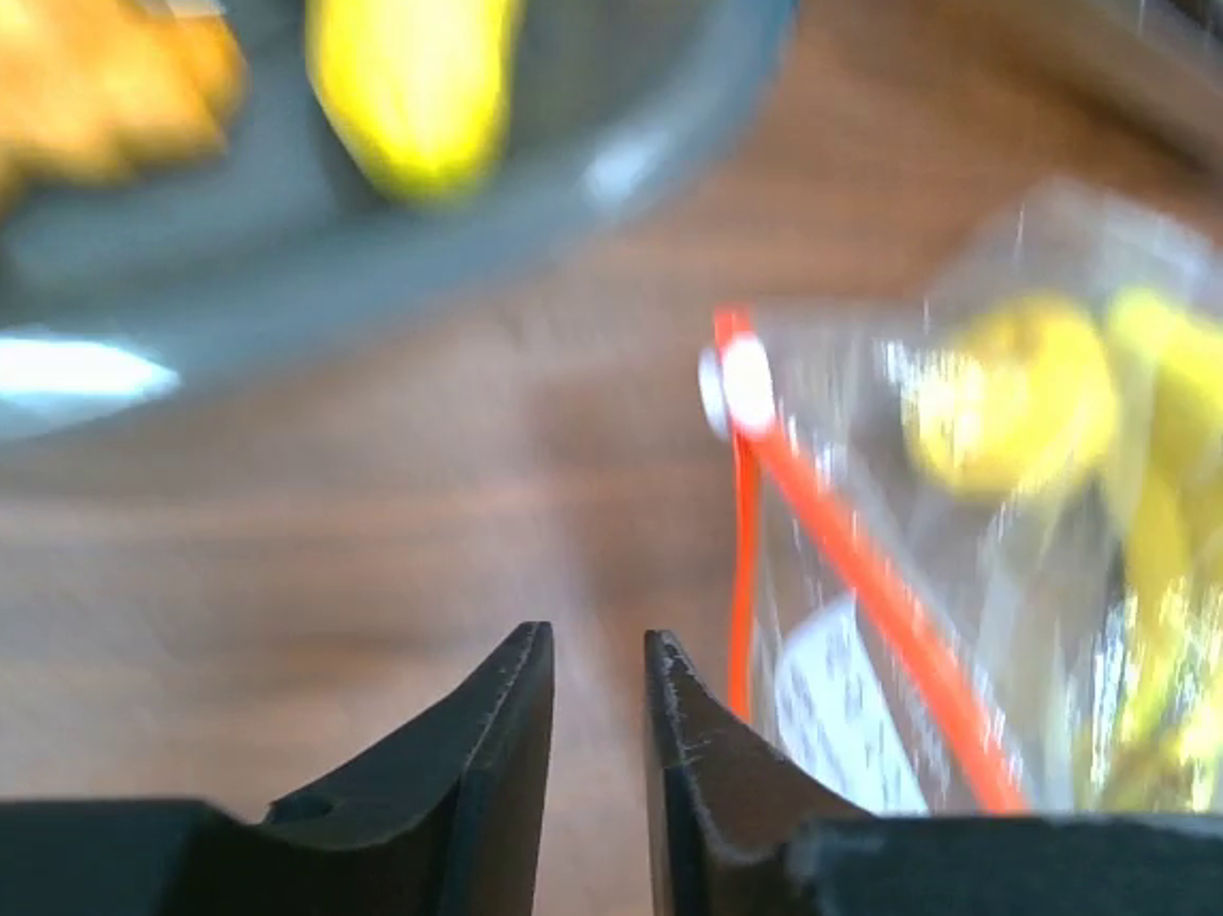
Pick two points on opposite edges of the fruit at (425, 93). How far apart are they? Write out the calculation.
Actual span ~ 4.3 cm
Opposite edges: (316, 93), (509, 93)
Apparent span = 509 - 316 = 193 px
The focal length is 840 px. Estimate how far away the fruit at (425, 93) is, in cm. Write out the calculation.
Distance from the camera = focal length * actual span / apparent span = 840 * 4.3 / 193 = 18.7 cm
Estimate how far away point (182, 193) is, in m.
0.202
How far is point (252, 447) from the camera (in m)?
0.212
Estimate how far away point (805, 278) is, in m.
0.273
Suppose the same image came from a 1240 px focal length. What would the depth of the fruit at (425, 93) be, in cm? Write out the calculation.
Distance from the camera = focal length * actual span / apparent span = 1240 * 4.3 / 193 = 27.6 cm
